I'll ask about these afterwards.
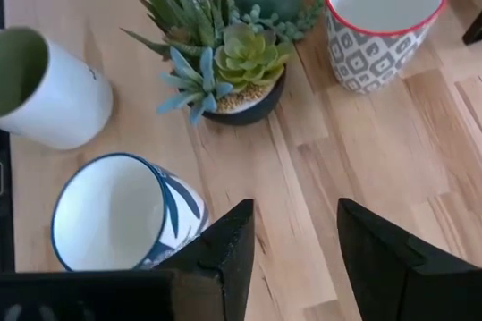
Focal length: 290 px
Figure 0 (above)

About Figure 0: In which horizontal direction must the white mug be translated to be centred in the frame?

Right

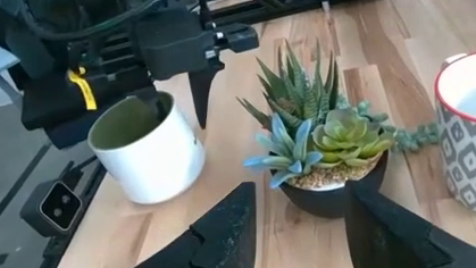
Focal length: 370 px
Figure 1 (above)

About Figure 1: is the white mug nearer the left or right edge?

Left

